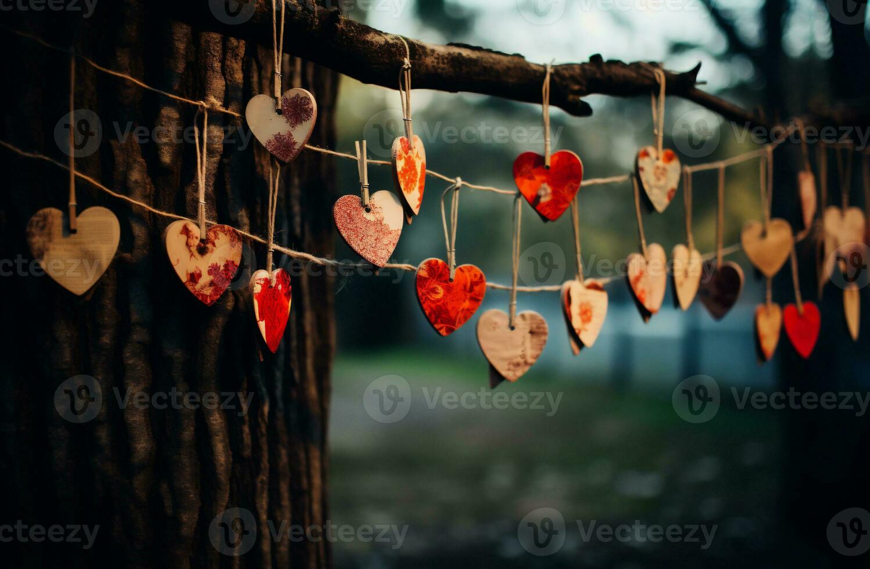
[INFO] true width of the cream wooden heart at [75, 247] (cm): 5
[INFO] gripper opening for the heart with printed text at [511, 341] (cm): 5
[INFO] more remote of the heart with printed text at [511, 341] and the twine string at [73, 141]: heart with printed text
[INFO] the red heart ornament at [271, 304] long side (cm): 5
